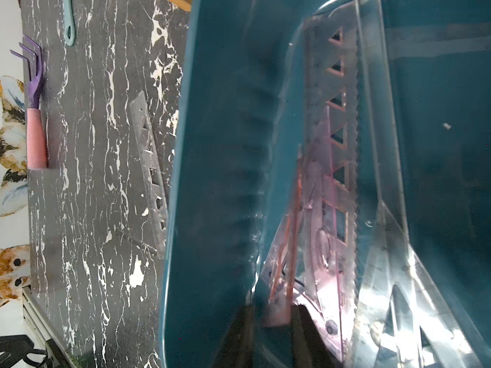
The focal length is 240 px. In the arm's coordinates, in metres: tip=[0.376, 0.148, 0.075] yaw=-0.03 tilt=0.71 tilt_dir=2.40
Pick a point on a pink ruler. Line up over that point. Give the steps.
Pink ruler: at (288, 260)
Spot straight below the gripper: (326, 270)
Offset right in the image ~ -0.025 m
Offset up in the image ~ 0.000 m
Image right, in the arm's axes = (cos(yaw), sin(yaw)) = (cos(-0.03), sin(-0.03)) = (1.000, -0.030)
Image up, in the arm's axes = (-sin(yaw), cos(yaw)) = (0.030, 1.000)
Move = offset right * image right + offset up * image up = -0.025 * (1.000, -0.030) + 0.000 * (0.030, 1.000) = (-0.025, 0.001) m
Goal = tip + move = (0.376, 0.148) + (-0.025, 0.001) = (0.351, 0.149) m
Distance to move = sqrt((-0.025)**2 + 0.001**2) = 0.025 m
Lined up already (within 0.02 m)? 0.025 >= 0.02, so no
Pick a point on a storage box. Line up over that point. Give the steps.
Storage box: at (221, 109)
Spot straight below the gripper: (326, 270)
Offset right in the image ~ -0.041 m
Offset up in the image ~ 0.083 m
Image right, in the arm's axes = (cos(yaw), sin(yaw)) = (cos(-0.03), sin(-0.03)) = (1.000, -0.030)
Image up, in the arm's axes = (-sin(yaw), cos(yaw)) = (0.030, 1.000)
Move = offset right * image right + offset up * image up = -0.041 * (1.000, -0.030) + 0.083 * (0.030, 1.000) = (-0.039, 0.084) m
Goal = tip + move = (0.376, 0.148) + (-0.039, 0.084) = (0.337, 0.232) m
Distance to move = sqrt((-0.039)**2 + 0.084**2) = 0.093 m
Lined up already (within 0.02 m)? 0.093 >= 0.02, so no
